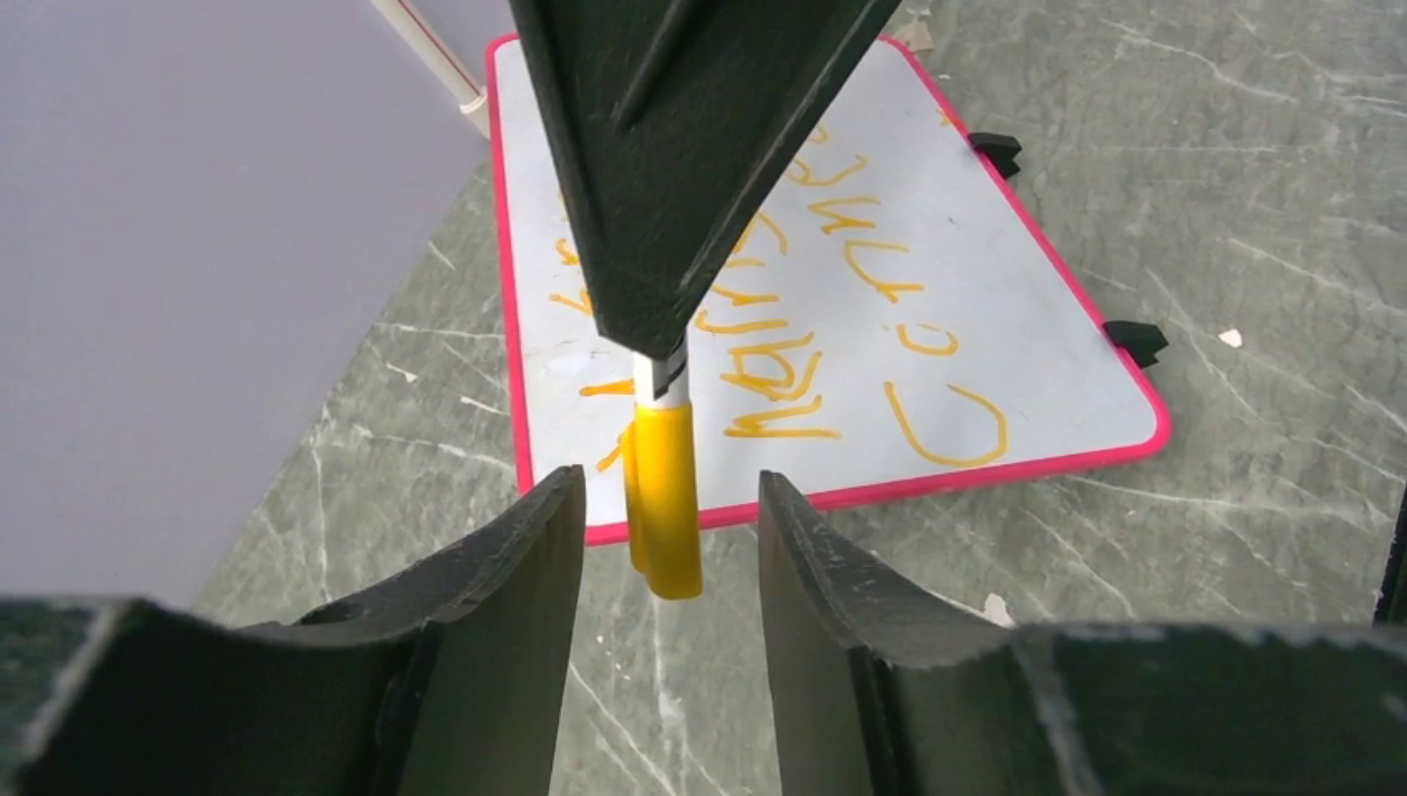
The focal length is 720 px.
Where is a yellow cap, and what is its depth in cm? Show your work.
Location: (669, 534)
Endpoints: (628, 505), (696, 500)
Apparent span = sqrt((696 - 628)**2 + (505 - 500)**2) = 68 px
Real span ~ 1.4 cm
Distance = focal length * real span / apparent span = 720 * 1.4 / 68 = 14.8 cm
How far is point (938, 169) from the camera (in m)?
0.405
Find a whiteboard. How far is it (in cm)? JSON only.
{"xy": [1014, 249], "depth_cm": 37.0}
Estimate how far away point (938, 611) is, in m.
0.081
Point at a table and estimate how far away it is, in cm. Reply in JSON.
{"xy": [1296, 150], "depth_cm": 37.3}
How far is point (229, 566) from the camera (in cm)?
59.8
